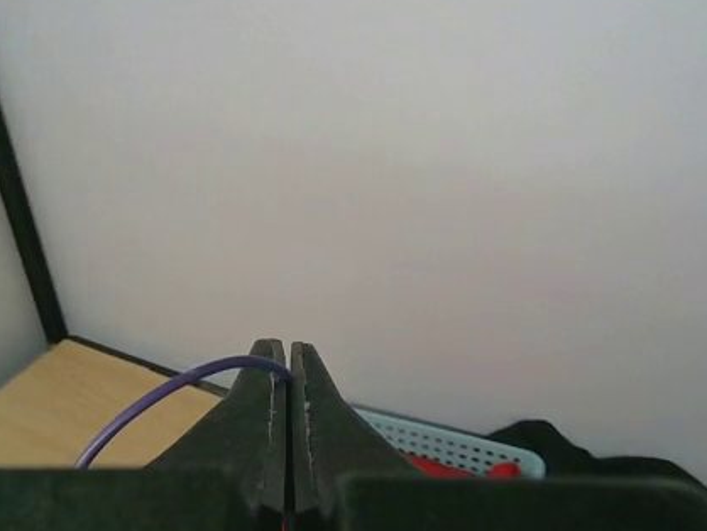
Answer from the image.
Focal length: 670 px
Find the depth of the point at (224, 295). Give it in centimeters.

88.8 centimeters

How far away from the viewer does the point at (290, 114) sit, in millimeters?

696 millimeters

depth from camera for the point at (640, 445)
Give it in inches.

28.7 inches

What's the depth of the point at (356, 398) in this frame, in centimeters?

88.2 centimeters

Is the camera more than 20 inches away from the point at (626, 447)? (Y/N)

Y

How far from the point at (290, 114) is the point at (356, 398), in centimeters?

38.9 centimeters

